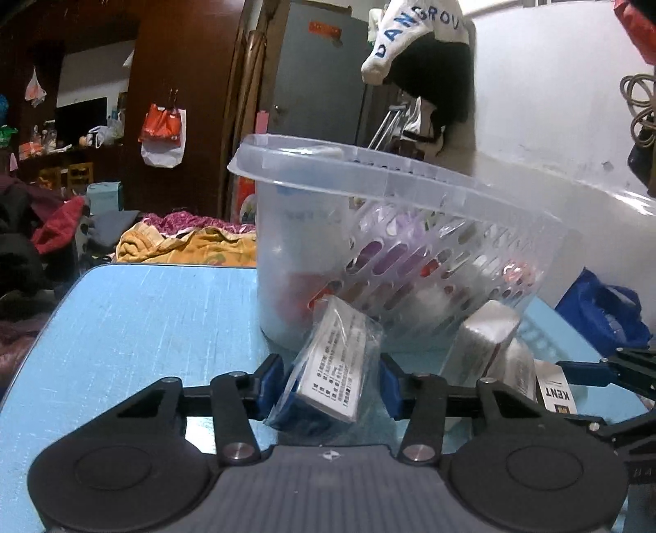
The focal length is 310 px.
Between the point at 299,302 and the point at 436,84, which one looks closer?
the point at 299,302

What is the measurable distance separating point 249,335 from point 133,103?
233.7 centimetres

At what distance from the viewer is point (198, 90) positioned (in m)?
1.650

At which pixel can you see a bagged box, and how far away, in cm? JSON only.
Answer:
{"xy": [336, 369], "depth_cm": 12.7}

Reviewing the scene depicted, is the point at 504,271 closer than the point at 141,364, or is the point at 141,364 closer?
the point at 141,364

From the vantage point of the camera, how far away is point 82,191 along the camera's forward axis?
167.3 cm

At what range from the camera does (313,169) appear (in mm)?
136

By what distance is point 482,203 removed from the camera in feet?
0.517

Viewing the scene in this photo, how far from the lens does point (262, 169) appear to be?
0.453 ft

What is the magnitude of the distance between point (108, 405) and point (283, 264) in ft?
0.446

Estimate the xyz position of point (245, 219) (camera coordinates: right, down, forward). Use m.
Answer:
(-0.669, -0.573, 2.362)

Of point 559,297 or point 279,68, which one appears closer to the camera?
point 559,297

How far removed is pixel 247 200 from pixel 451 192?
2.356m

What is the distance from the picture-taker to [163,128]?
1.658 meters

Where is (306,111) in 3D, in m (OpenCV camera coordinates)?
(-0.180, -1.458, 2.178)

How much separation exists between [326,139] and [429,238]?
2.502 metres

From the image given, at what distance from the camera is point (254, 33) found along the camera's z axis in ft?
5.920

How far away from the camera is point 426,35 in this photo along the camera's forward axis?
811 millimetres
